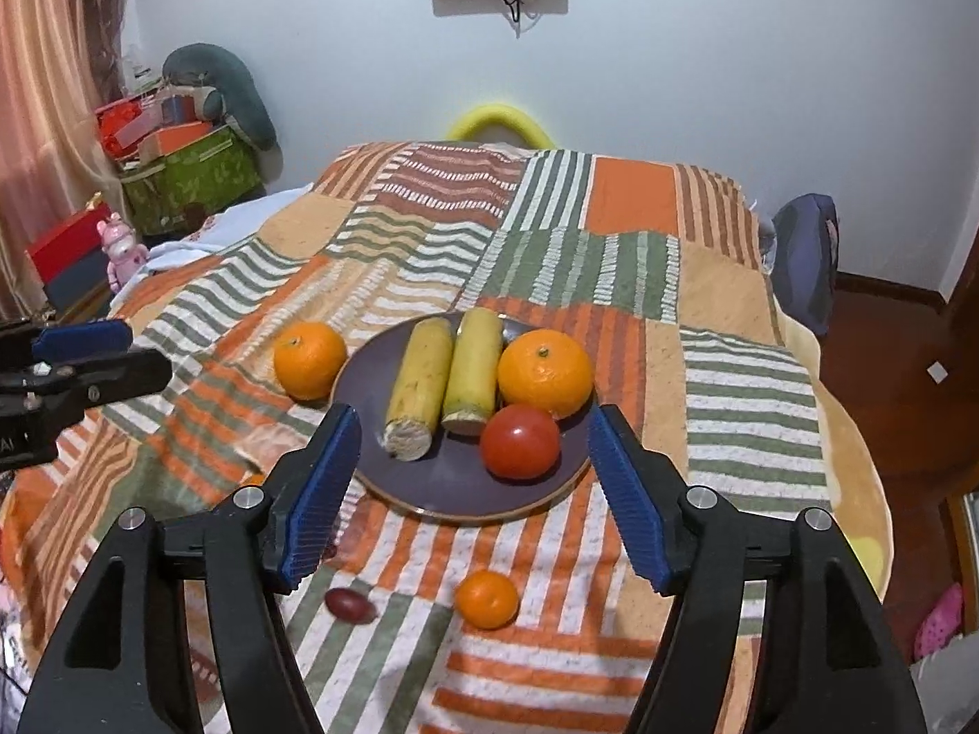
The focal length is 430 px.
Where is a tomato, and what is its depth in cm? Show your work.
Pixel: (521, 442)
Endpoints: (479, 442), (560, 442)
Size in the image = 560 − 479 = 81 px
Physical size ≈ 4.8 cm
Depth = focal length × physical size / size in the image = 430 × 4.8 / 81 = 25.5 cm
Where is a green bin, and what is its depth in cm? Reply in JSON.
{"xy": [187, 176], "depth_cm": 120.3}
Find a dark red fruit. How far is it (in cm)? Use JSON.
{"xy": [350, 604], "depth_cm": 18.1}
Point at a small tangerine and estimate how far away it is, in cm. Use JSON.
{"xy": [486, 598], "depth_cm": 18.3}
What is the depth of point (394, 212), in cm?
53.1
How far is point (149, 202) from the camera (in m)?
1.234
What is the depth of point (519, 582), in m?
0.207
